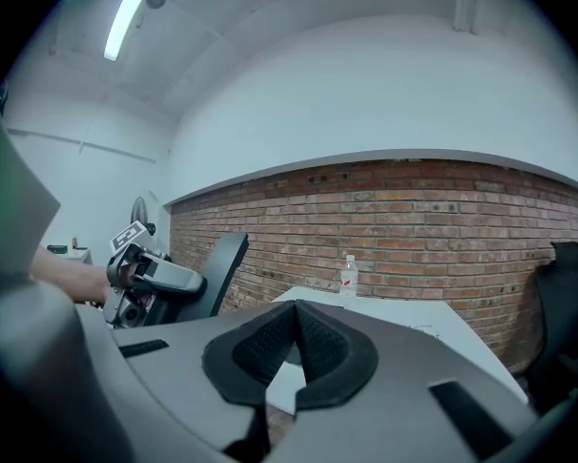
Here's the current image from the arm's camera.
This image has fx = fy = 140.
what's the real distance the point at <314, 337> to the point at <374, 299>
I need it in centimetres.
About 72.1 centimetres.
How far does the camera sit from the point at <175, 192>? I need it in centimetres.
About 157.8 centimetres.
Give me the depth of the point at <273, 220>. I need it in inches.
About 37.2 inches.
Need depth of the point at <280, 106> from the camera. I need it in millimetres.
About 779 millimetres.
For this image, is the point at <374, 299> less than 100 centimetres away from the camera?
Yes.
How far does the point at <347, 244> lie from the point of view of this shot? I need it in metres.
About 0.703 metres.
